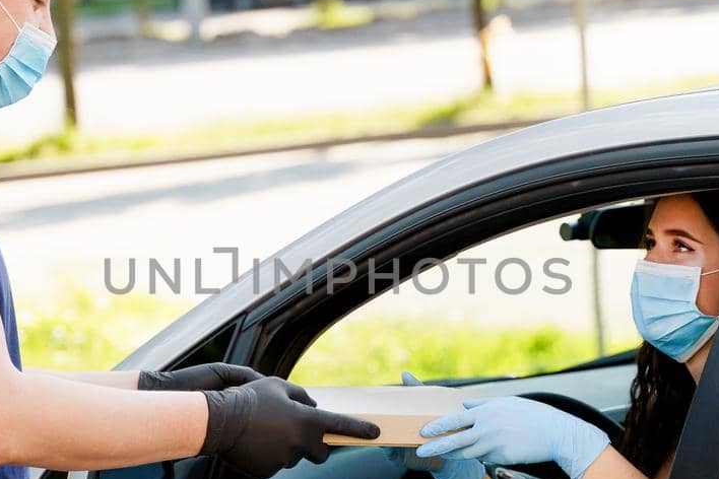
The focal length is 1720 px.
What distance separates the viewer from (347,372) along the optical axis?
8.01 meters

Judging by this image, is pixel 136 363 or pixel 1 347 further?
pixel 136 363

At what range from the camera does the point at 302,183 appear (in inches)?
655

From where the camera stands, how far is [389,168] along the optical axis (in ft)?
56.9

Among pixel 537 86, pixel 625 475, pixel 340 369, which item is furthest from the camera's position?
pixel 537 86

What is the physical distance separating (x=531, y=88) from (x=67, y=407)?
21.6 meters

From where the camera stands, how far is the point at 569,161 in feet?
7.89

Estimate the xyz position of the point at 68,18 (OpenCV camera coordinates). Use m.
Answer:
(-3.35, -2.54, 19.77)

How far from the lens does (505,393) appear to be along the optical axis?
3.61 metres

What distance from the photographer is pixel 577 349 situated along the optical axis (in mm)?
8579

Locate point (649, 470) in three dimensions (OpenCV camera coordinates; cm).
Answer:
(46, 37, 275)

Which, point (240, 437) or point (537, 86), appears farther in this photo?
point (537, 86)

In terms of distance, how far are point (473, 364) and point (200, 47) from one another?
89.8 ft

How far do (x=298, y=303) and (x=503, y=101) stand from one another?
19345 mm

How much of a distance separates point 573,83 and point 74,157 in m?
7.55

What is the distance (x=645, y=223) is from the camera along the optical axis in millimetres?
3109

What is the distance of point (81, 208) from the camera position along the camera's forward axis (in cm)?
1610

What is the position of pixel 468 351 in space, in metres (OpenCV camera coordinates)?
(0.54, 0.55, 8.47)

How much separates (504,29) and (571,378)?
47.2 ft

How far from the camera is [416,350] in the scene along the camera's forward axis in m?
8.41

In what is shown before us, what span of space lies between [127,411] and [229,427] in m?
0.15

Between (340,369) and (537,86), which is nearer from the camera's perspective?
(340,369)

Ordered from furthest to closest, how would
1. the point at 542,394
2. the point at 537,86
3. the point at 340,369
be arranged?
the point at 537,86 → the point at 340,369 → the point at 542,394
